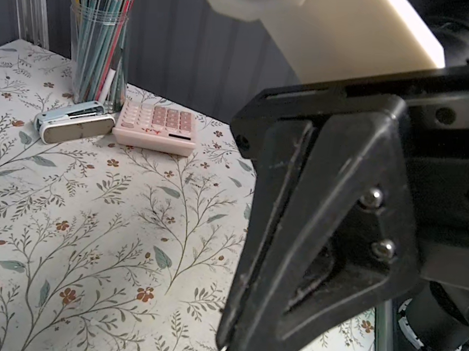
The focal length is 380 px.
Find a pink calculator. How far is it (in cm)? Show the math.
Position in the image: (153, 127)
Edge pixels: (118, 118), (193, 133)
Apparent size = √((193 − 118)² + (133 − 118)²) = 76 px
Real size ≈ 11.4 cm
Distance from the camera = focal length × real size / apparent size = 380 × 11.4 / 76 = 57.0 cm
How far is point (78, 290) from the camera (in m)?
0.385
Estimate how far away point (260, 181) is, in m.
0.131
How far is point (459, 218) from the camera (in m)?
0.127
